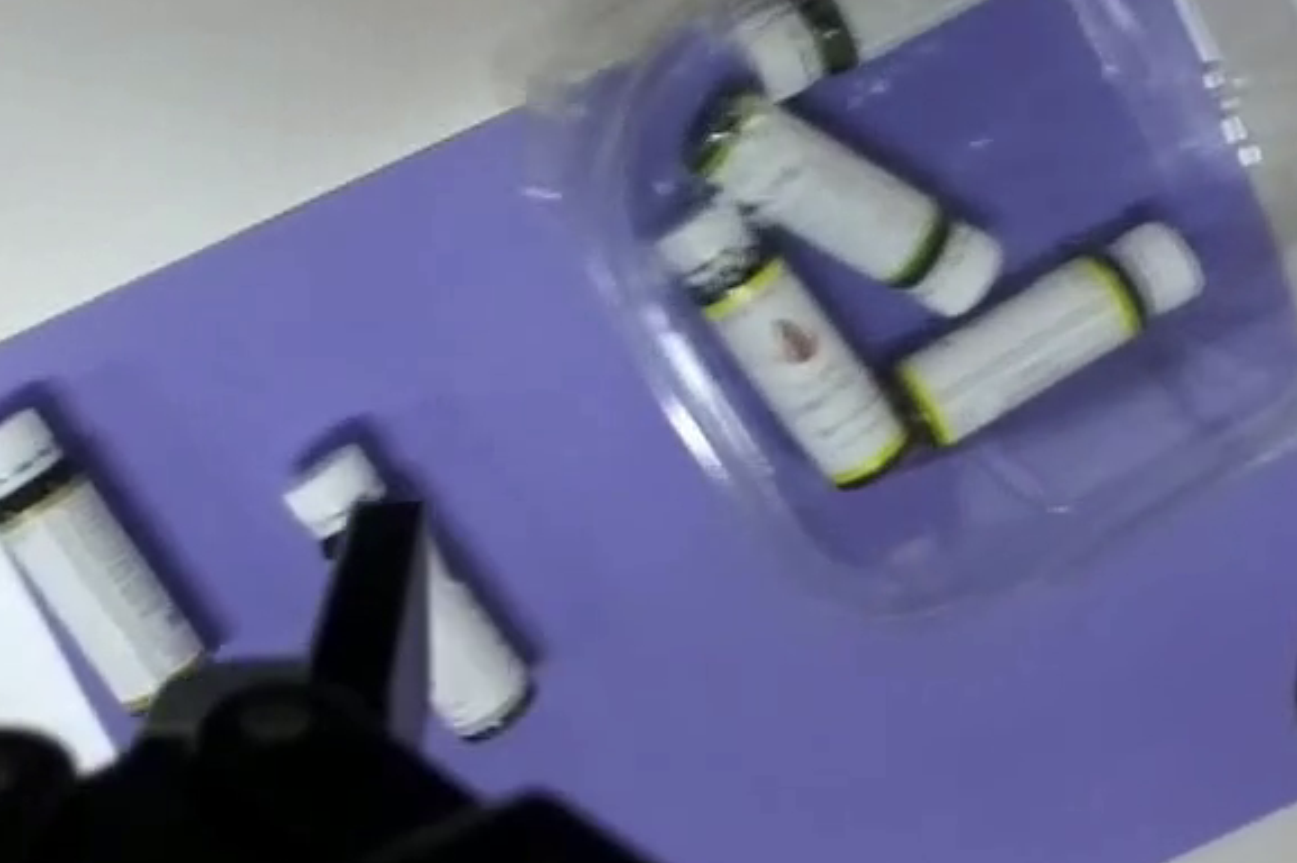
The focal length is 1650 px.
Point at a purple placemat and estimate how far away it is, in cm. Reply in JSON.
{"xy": [956, 760], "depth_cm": 44.5}
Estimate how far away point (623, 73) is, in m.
0.402
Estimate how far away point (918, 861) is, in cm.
44.9
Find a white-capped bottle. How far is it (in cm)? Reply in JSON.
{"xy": [1116, 288], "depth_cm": 40.3}
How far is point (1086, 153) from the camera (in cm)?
41.9
